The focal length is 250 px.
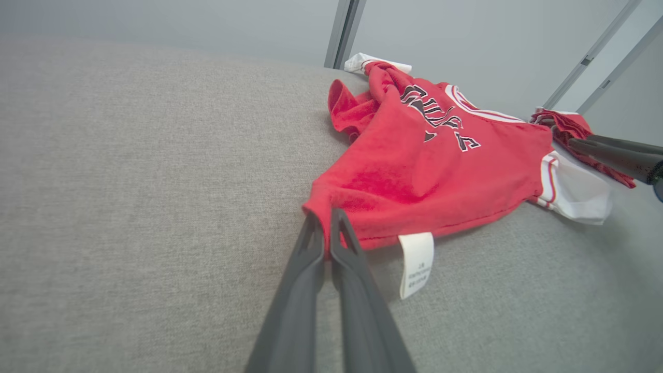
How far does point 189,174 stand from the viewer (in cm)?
16.1

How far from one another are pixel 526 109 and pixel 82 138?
132.1cm

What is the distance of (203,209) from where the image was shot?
14.7 cm

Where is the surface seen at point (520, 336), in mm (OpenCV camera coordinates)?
(119, 98, 154)

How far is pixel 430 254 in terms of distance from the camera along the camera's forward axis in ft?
0.429

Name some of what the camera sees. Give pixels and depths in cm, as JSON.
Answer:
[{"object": "white label", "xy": [417, 261], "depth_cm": 12.5}, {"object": "red cloth", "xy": [414, 171], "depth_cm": 18.7}]

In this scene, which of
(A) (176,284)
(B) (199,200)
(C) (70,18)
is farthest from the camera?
(C) (70,18)

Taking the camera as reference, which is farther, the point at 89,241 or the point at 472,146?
the point at 472,146

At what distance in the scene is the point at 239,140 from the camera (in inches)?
7.68

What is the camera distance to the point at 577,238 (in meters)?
0.238

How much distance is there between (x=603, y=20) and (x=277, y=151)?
4.123ft

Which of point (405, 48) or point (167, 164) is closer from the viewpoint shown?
point (167, 164)

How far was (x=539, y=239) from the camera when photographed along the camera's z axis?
21.7 centimetres

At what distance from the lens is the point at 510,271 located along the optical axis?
184 millimetres

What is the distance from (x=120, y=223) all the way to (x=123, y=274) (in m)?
0.029

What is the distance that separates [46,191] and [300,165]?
0.478 ft

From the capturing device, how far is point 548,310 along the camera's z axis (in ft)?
0.566

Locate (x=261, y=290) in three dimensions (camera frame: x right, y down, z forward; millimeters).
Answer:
(-34, 55, 128)
